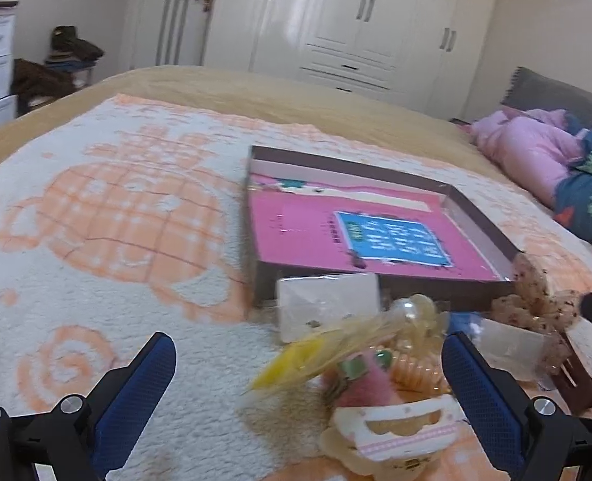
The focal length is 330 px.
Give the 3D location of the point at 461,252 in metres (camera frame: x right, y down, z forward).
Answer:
(0.198, 0.014, 0.357)

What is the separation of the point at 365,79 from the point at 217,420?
2.823 metres

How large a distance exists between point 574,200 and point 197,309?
876mm

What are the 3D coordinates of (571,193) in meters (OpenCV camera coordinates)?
(0.709, -0.127, 0.617)

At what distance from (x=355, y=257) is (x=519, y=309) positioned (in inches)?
6.23

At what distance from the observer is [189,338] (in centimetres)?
18.1

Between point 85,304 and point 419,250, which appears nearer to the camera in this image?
point 85,304

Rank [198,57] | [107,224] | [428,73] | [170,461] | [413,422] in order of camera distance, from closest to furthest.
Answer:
[170,461]
[413,422]
[107,224]
[428,73]
[198,57]

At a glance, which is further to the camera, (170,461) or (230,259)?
(230,259)

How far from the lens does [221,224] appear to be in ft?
0.964

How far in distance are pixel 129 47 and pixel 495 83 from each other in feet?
11.208

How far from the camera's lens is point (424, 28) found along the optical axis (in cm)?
221.8

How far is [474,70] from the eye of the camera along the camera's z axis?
240.7 centimetres

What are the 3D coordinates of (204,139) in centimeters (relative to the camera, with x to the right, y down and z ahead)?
(-14.1, -15.5, 47.3)

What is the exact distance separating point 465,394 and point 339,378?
76mm

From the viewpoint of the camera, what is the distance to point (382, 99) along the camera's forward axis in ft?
8.471

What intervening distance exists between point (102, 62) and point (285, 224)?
10.091 ft

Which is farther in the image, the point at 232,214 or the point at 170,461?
the point at 232,214

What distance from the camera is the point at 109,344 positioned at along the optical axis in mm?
157

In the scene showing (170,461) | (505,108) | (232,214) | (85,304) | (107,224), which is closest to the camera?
(170,461)

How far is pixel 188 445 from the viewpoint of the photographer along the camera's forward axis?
0.125m

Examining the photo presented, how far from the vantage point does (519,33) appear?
5.892 feet

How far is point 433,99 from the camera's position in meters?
2.577
